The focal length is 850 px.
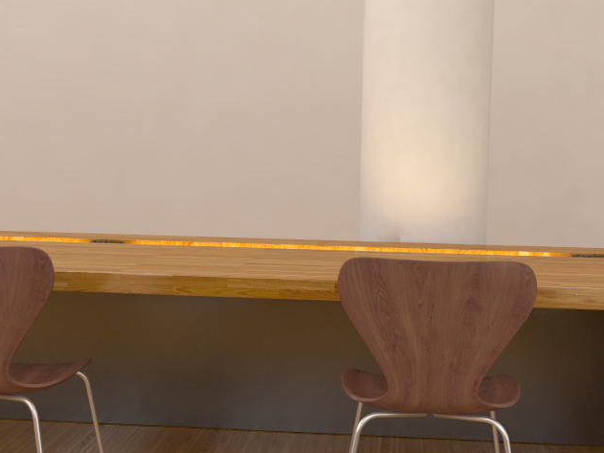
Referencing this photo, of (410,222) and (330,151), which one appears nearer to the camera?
(410,222)

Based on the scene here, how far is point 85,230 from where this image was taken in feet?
15.1

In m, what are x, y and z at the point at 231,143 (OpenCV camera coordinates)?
(-0.37, -0.44, 4.46)

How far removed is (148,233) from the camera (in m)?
4.55

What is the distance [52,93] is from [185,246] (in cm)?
244

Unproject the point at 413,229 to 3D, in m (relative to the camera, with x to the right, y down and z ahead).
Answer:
(0.35, 0.01, 2.66)

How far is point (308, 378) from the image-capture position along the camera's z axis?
2675 millimetres

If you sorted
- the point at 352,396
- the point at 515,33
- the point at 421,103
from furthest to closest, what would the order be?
the point at 515,33
the point at 421,103
the point at 352,396

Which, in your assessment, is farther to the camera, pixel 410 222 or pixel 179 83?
pixel 179 83

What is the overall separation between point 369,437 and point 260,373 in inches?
15.6

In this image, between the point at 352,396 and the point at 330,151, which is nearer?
the point at 352,396

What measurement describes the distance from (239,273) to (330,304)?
731 millimetres

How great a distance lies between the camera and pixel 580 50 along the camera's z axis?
13.8 feet

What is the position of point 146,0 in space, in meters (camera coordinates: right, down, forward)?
(-0.81, -1.18, 4.44)

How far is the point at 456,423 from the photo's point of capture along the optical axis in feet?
8.65

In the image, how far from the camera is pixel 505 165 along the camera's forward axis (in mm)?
4309

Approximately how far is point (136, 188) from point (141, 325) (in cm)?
193

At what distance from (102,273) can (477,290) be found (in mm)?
856

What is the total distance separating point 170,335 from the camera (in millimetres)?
2711

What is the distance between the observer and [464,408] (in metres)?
1.71

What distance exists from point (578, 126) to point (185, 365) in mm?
2528

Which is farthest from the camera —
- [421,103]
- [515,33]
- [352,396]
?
[515,33]

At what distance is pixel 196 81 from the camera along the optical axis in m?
4.45
